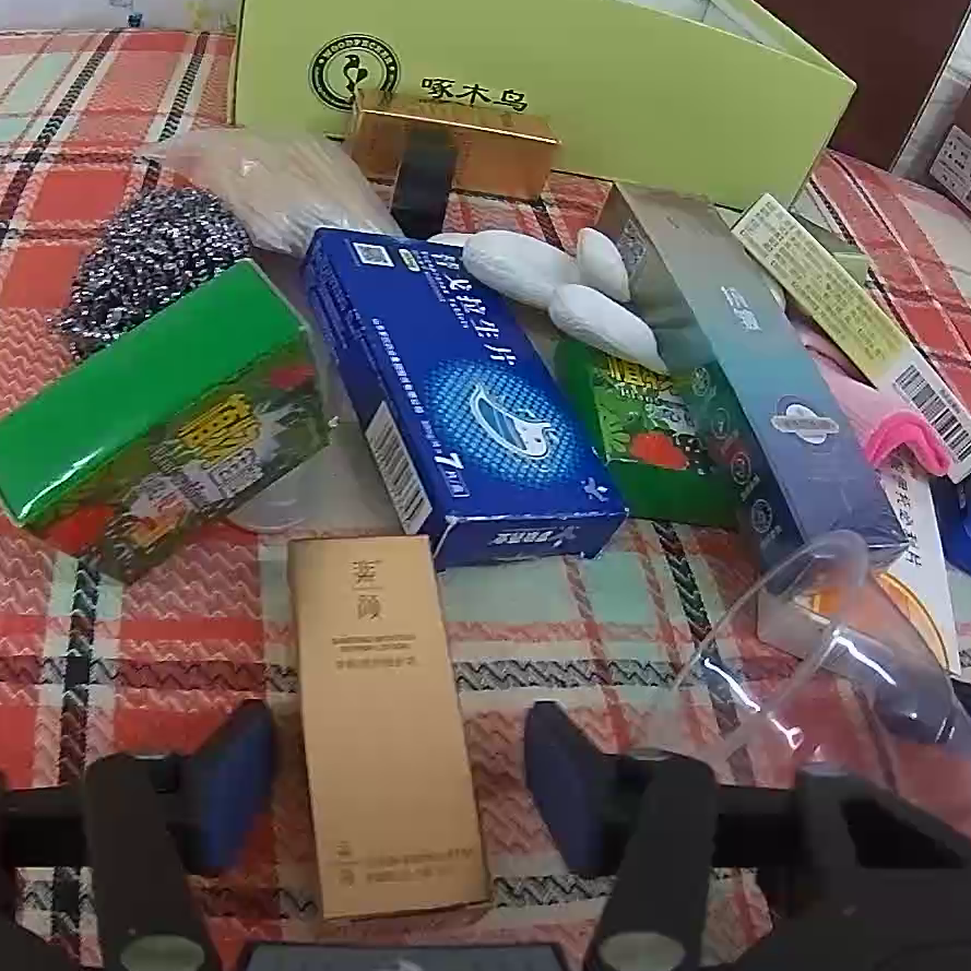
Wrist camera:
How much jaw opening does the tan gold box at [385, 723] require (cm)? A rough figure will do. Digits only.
3
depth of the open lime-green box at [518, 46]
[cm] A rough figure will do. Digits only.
28
